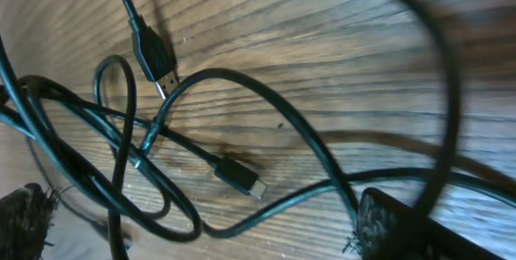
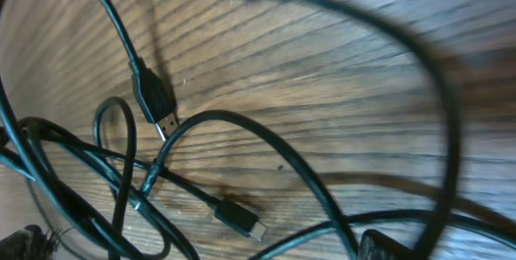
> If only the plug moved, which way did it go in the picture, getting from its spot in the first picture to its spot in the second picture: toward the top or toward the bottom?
Toward the bottom
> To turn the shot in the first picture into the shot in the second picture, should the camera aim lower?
No
